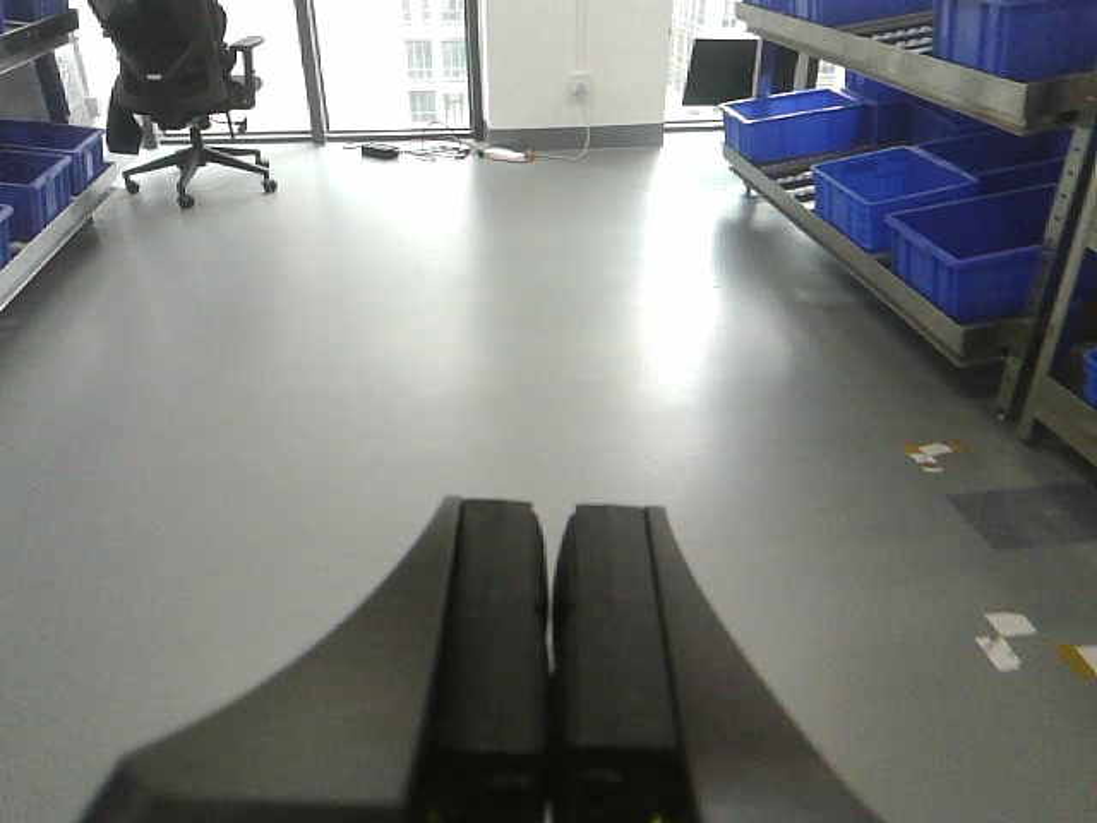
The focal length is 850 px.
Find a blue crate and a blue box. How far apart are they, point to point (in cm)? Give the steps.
Blue crate: at (1007, 38), depth ≈ 165.3 cm
Blue box: at (816, 120), depth ≈ 304.6 cm
Gap across the image ≈ 27.4 cm
Depth gap = 304.6 - 165.3 = 139.3 cm
Total distance = sqrt(gap across the image^2 + depth gap^2) = sqrt(27.4^2 + 139.3^2) = 142.0 cm
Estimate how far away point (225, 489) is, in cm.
176.7
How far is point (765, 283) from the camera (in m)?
2.66
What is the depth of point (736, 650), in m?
0.09
